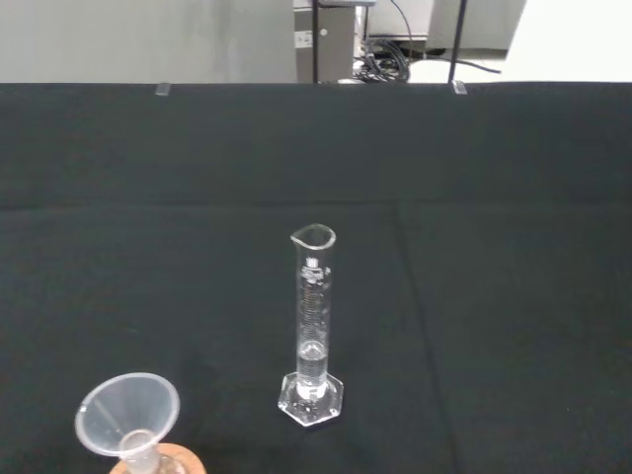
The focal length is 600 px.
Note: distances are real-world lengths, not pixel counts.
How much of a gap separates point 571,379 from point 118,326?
1.464ft

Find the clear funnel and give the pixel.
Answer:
(129,416)

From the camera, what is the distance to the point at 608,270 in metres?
0.696

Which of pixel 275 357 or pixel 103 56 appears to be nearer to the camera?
pixel 275 357

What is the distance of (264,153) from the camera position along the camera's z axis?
0.862 meters

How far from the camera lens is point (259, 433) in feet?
1.733

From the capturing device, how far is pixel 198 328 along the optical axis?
61.5 cm

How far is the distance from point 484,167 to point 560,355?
0.328m

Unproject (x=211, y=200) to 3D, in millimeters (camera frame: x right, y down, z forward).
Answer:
(-137, -48, 776)

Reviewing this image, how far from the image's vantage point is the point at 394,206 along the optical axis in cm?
77.6

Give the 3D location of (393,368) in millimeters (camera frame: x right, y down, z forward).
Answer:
(72, 126, 583)

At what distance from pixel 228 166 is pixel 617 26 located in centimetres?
121.4

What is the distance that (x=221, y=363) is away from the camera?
583mm

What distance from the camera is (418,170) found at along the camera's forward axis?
840 millimetres

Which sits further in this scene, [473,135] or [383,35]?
[383,35]

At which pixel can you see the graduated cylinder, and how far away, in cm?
(313, 332), 48.6 cm

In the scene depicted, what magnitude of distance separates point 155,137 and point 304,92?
0.263 meters

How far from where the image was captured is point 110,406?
1.340 ft

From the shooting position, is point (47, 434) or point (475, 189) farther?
point (475, 189)
